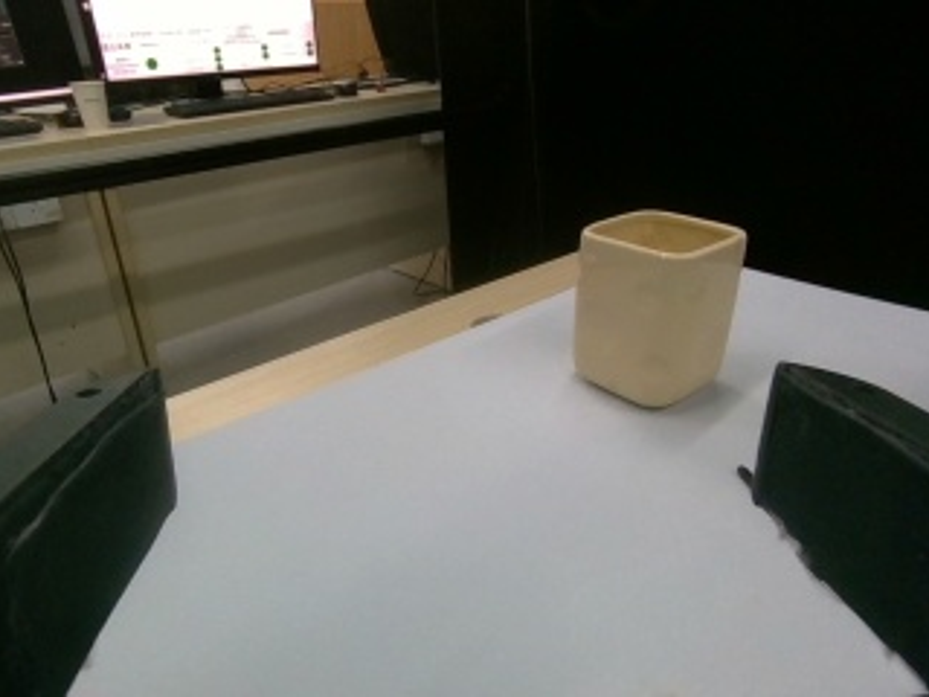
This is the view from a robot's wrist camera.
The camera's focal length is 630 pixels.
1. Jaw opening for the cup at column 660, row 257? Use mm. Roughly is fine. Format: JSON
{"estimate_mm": 99}
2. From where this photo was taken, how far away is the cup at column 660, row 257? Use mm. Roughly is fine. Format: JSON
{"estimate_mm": 368}
